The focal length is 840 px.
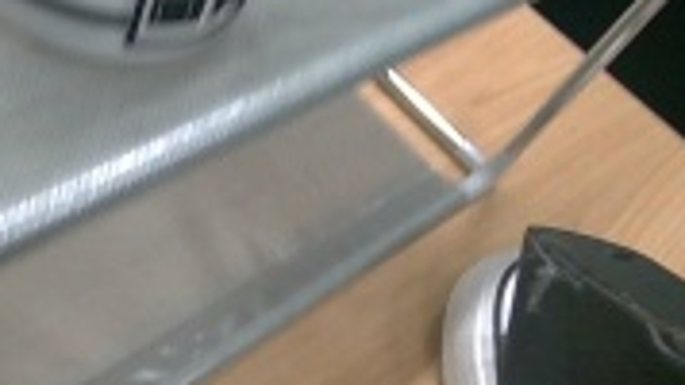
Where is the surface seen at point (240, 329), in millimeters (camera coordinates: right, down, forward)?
(-45, 60, 362)

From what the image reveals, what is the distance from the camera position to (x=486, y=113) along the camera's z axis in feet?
1.738

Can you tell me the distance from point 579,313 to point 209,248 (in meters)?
0.304

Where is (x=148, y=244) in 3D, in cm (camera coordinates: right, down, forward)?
(-8.8, 2.3, 37.3)

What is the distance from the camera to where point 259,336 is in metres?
0.365

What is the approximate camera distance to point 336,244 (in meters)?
0.418

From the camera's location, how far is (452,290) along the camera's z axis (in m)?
0.432

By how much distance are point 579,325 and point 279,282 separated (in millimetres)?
300

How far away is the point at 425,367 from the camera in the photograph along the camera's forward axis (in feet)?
1.303

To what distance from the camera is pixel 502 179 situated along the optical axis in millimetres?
498

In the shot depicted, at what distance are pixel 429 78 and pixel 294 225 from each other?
0.519 feet

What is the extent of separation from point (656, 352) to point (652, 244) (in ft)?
1.488

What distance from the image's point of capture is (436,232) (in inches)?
17.82

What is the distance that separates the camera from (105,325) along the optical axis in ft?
1.110

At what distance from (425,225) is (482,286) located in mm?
62

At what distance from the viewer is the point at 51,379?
1.031ft

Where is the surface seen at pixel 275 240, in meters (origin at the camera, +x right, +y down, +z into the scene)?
(-0.033, 0.023, 0.404)
